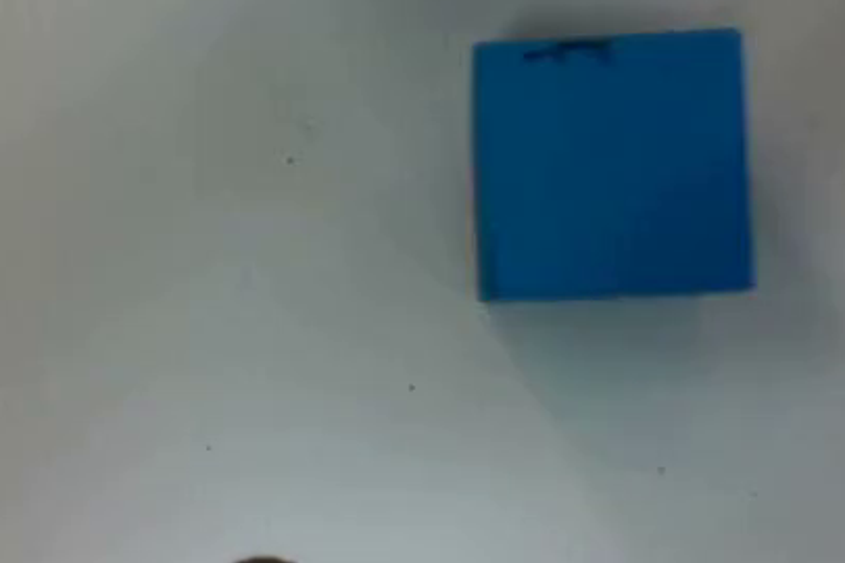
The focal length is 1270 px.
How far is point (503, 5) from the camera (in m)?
0.284
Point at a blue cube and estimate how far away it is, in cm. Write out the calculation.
Position in the image: (610, 140)
Opposite edges: (475, 173), (746, 160)
Apparent span = √((746 - 475)² + (173 - 160)²) = 271 px
Physical span ≈ 4.8 cm
Distance from the camera = focal length · physical span / apparent span = 1270 · 4.8 / 271 = 22.5 cm
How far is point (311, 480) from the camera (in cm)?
28.3
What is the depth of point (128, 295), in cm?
28.8
